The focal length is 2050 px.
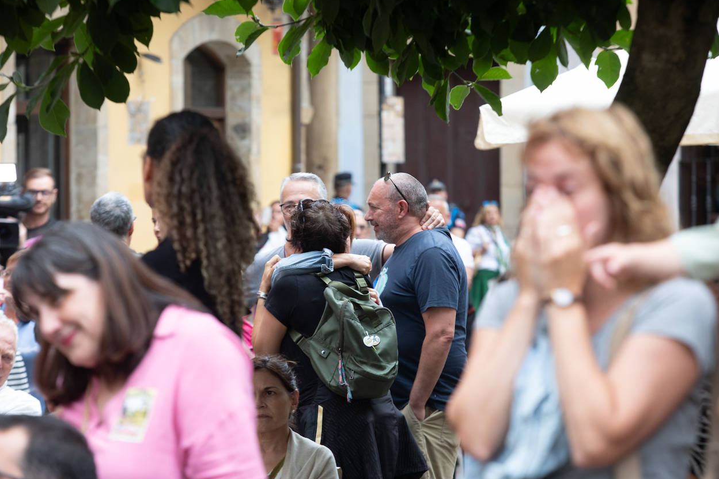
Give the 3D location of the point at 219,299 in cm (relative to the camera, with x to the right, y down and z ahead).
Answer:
(-34, 14, 493)

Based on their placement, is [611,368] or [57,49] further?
[57,49]

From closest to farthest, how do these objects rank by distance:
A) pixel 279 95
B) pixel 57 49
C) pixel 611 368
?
1. pixel 611 368
2. pixel 57 49
3. pixel 279 95

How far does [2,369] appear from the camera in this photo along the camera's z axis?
8491 mm

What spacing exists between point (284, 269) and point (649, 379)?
5151 millimetres

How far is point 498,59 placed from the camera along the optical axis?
26.7 feet

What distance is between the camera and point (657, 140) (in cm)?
579

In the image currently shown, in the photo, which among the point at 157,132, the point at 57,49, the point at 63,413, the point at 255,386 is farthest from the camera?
the point at 57,49

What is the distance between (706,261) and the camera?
143 inches

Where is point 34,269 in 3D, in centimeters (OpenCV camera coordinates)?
(-65, 6, 410)

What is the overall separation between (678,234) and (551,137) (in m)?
0.29

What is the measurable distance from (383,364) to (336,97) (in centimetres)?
2475

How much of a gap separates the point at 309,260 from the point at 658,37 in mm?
3275

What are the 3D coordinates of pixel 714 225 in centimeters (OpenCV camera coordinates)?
(64, -2, 373)

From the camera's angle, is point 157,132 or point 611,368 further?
point 157,132

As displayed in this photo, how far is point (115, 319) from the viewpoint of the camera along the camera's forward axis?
4.06 m

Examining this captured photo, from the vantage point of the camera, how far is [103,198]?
9729 millimetres

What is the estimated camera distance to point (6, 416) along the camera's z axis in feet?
14.4

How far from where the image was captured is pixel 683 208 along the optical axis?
32.7 meters

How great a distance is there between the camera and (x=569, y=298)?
359cm

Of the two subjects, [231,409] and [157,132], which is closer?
[231,409]

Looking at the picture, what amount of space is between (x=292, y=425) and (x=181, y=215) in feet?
13.0

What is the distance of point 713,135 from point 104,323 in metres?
7.77
